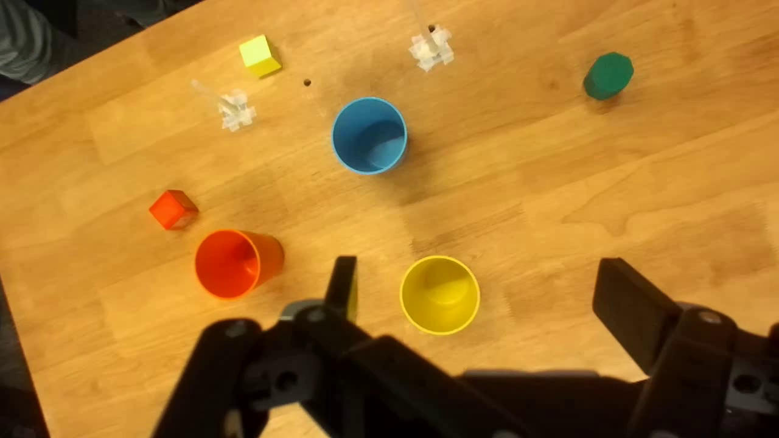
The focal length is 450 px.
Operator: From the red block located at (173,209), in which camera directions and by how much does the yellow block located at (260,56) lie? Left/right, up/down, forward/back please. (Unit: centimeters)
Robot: Right: 11.2cm, up: 17.7cm, back: 2.4cm
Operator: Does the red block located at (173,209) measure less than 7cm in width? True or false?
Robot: True
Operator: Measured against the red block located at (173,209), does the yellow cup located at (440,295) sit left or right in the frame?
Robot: Right
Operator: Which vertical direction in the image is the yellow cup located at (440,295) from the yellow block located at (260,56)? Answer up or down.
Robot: Down
